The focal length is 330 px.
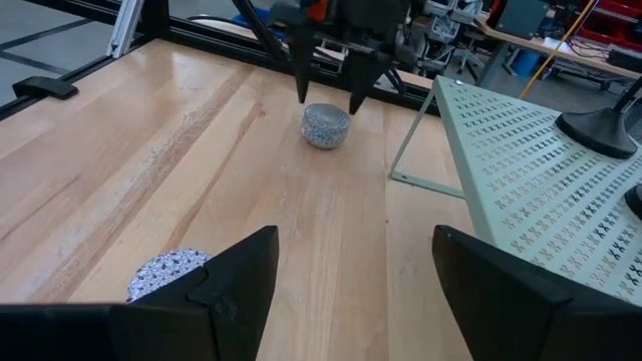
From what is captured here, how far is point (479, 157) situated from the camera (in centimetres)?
22.5

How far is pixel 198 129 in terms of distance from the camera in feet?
1.312

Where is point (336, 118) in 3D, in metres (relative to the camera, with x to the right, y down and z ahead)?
(0.018, -0.083, 0.423)

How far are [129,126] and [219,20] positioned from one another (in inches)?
15.13

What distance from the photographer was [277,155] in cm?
39.7

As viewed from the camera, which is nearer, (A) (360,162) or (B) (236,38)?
(A) (360,162)

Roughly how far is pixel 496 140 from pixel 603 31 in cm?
443.7

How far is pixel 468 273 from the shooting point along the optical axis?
0.272 ft

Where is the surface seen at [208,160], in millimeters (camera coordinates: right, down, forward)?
(-129, -24, 362)

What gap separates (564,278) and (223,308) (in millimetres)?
71

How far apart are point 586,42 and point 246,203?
2859mm

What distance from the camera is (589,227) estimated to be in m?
0.192

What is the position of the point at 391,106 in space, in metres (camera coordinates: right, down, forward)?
(0.123, -0.135, 0.579)

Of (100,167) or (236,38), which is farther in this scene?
(236,38)

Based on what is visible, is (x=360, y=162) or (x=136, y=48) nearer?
(x=360, y=162)

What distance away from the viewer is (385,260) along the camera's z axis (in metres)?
0.314

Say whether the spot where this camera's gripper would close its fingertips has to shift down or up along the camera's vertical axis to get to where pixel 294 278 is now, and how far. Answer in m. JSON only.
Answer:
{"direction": "down", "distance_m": 0.064}

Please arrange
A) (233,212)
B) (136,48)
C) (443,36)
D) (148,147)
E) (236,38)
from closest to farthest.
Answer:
(233,212) < (148,147) < (136,48) < (236,38) < (443,36)

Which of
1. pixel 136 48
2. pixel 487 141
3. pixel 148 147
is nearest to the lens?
pixel 487 141

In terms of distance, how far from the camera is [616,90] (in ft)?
13.367

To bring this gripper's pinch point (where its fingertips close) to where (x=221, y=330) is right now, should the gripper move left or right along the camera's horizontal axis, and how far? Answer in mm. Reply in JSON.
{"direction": "left", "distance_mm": 31}

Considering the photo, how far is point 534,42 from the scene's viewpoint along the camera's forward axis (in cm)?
182.8

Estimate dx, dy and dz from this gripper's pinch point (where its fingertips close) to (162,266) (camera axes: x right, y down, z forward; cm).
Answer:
(-11.7, 3.7, 10.3)

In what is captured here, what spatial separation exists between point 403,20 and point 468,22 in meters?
1.907

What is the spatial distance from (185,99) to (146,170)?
15.3 centimetres

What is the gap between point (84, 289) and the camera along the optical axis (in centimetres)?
23.1

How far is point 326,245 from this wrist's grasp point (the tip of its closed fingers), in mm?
207
